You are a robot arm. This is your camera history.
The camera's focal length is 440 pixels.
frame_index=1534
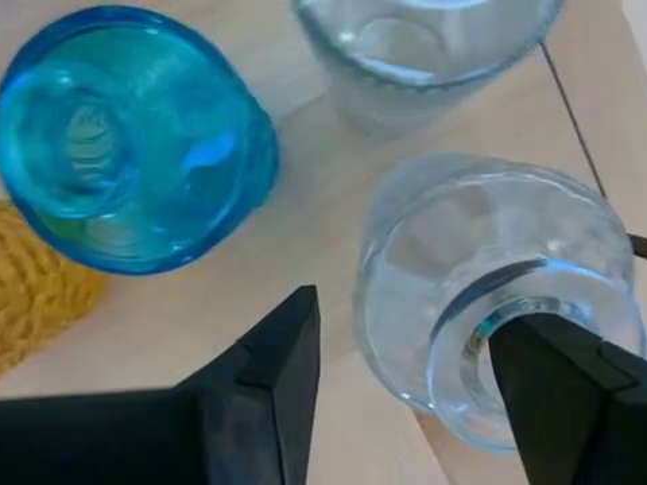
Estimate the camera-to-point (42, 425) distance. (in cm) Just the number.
3.8

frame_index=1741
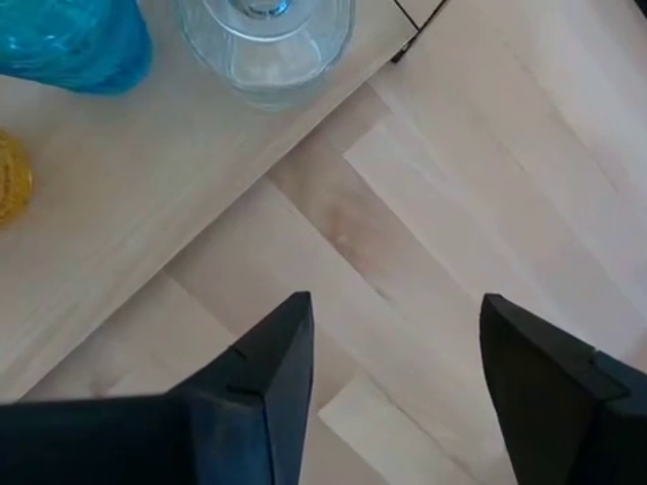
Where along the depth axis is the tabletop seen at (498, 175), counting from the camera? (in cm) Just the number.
31.6

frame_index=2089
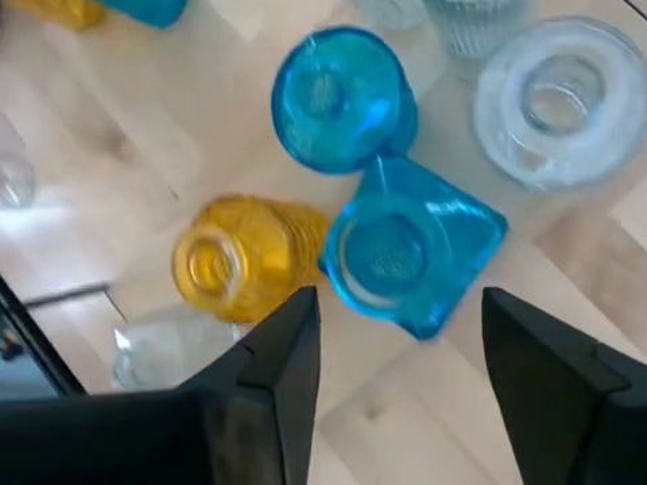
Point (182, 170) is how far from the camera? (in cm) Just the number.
39.8

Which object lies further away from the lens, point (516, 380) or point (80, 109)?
point (80, 109)

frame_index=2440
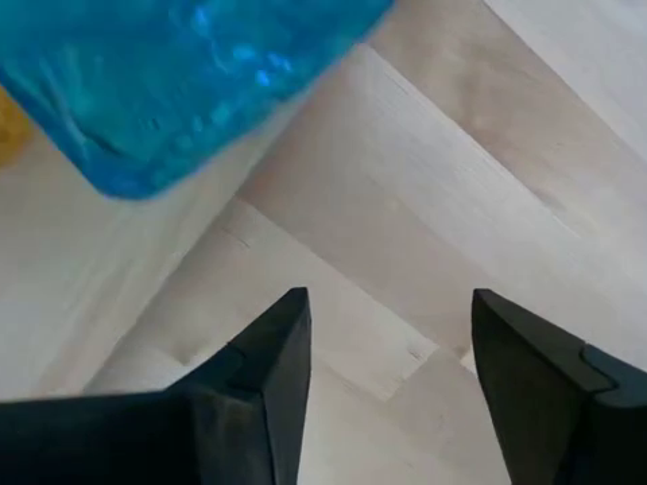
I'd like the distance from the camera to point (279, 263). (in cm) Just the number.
22.9

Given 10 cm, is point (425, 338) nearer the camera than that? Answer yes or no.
no

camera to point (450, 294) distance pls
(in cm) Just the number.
23.0

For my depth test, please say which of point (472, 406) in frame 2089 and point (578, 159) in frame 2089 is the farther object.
point (472, 406) in frame 2089

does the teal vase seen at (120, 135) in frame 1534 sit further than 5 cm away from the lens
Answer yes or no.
yes

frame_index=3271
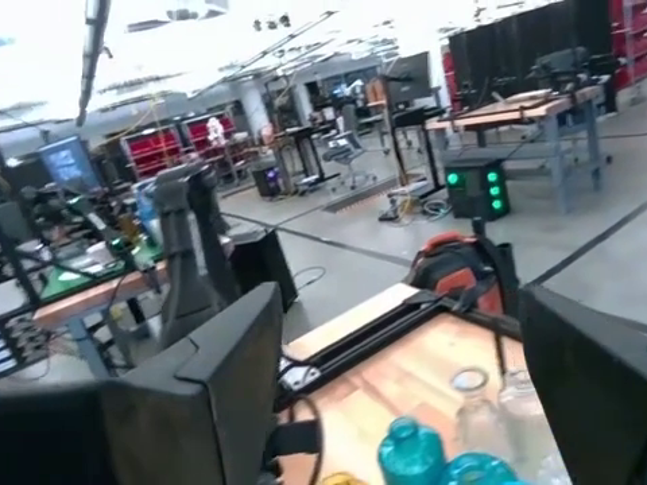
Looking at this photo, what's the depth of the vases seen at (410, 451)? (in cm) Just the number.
39.3

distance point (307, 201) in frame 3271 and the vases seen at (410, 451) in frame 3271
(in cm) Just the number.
548.3

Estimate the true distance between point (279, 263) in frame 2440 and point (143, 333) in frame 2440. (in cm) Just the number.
8.4

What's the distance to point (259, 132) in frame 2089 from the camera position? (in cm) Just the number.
36.5

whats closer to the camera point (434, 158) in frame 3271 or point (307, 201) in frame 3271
point (434, 158) in frame 3271

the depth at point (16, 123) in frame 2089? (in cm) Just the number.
47.4

